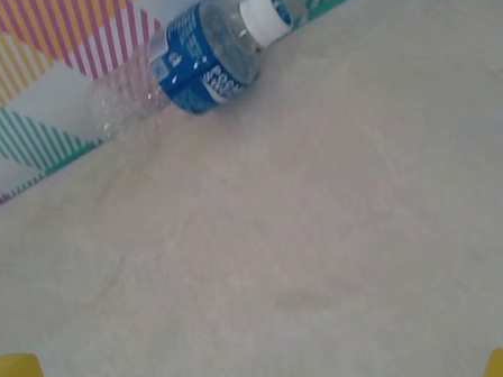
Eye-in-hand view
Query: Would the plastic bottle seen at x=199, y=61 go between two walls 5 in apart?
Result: yes
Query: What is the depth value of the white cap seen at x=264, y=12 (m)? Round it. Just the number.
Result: 0.27
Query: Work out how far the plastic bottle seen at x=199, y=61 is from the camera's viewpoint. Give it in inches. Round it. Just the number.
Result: 11
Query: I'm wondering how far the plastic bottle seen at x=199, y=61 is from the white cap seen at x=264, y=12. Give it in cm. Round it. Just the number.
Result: 5
